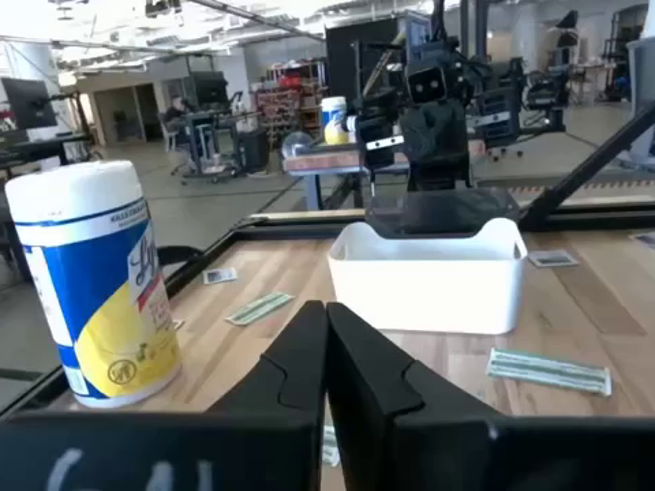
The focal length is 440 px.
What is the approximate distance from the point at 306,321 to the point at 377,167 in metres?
0.514

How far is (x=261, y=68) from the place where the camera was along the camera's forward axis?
5012 millimetres

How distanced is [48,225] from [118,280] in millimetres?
68

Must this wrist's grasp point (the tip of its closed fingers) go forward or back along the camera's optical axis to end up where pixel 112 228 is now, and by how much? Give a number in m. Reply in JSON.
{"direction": "forward", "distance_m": 0.229}

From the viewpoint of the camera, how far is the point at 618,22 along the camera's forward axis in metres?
3.951

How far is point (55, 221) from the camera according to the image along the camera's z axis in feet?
1.026

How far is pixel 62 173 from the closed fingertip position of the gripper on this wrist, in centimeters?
30.7

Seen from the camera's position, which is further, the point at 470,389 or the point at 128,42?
the point at 128,42

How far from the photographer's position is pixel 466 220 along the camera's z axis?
55.8 cm

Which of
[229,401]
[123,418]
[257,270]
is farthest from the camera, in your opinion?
[257,270]

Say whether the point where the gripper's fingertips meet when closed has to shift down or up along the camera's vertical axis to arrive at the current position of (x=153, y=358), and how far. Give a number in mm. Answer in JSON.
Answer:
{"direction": "down", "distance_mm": 82}

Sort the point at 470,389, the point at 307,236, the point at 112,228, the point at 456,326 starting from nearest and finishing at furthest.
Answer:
the point at 112,228 < the point at 470,389 < the point at 456,326 < the point at 307,236

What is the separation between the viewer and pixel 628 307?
0.470m

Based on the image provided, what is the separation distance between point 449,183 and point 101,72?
523.3 centimetres

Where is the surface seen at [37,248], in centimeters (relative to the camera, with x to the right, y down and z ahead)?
(-22.3, 0.3, 32.1)

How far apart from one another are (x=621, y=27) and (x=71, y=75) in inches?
212.75

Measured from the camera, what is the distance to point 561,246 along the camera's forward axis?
640 millimetres

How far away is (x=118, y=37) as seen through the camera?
4.668 m

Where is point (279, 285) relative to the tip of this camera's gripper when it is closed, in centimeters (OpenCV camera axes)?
(-6.9, 3.6, 49.9)

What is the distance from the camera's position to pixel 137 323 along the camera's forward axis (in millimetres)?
371

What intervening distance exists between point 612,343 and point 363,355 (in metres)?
0.423

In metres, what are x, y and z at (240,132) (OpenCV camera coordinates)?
(-0.939, -1.209, 4.701)

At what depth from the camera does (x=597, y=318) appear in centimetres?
45.6

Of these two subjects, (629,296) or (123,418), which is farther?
(629,296)

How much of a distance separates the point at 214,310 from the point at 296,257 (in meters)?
0.191

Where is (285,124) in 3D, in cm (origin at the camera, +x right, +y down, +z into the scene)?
(-47.3, -134.3, 491.2)
